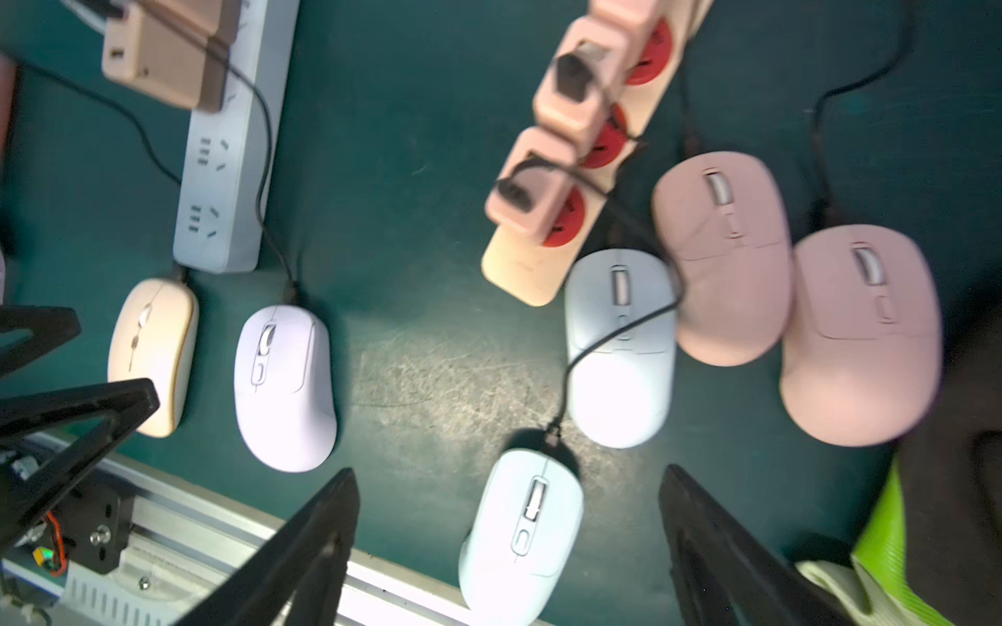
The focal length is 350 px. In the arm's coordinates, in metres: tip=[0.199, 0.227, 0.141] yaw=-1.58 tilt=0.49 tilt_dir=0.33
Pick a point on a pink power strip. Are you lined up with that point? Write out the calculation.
Pink power strip: at (521, 272)
Going straight down, the gripper lands at: (545, 378)
Gap right in the image ~ -0.013 m
Gap up in the image ~ 0.063 m
Image right, in the arm's axes = (cos(yaw), sin(yaw)) = (cos(-1.58), sin(-1.58)) = (-0.009, -1.000)
Image up, in the arm's axes = (-sin(yaw), cos(yaw)) = (1.000, -0.009)
Move = gap right * image right + gap up * image up = -0.013 * (-0.009, -1.000) + 0.063 * (1.000, -0.009) = (0.063, 0.012) m
New position = tip + move = (0.199, 0.227) + (0.063, 0.012) = (0.262, 0.239) m
Length of the move = sqrt(0.063**2 + 0.012**2) = 0.064 m
Lined up (within 0.02 m)? 0.064 >= 0.02, so no
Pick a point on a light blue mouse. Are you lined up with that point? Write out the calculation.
Light blue mouse: at (521, 537)
Going straight down, the gripper lands at: (545, 378)
Gap right in the image ~ -0.011 m
Gap up in the image ~ -0.079 m
Image right, in the arm's axes = (cos(yaw), sin(yaw)) = (cos(-1.58), sin(-1.58)) = (-0.009, -1.000)
Image up, in the arm's axes = (-sin(yaw), cos(yaw)) = (1.000, -0.009)
Move = gap right * image right + gap up * image up = -0.011 * (-0.009, -1.000) + (-0.079) * (1.000, -0.009) = (-0.079, 0.012) m
New position = tip + move = (0.199, 0.227) + (-0.079, 0.012) = (0.120, 0.239) m
Length of the move = sqrt((-0.079)**2 + 0.012**2) = 0.080 m
Lined up (within 0.02 m)? 0.080 >= 0.02, so no
